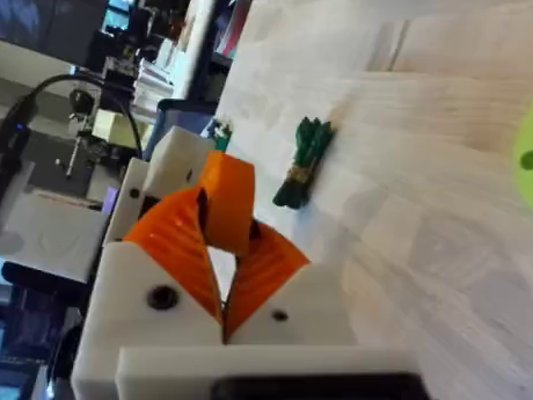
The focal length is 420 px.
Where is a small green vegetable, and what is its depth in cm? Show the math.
Location: (301, 162)
Opposite edges: (290, 207), (319, 119)
Apparent size = sqrt((319 - 290)^2 + (207 - 119)^2) = 93 px
Physical size: about 9.6 cm
Distance = focal length * physical size / apparent size = 420 * 9.6 / 93 = 43.4 cm
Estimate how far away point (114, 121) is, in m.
2.472
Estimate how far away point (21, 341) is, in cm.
211.6
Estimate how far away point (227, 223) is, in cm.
18.0
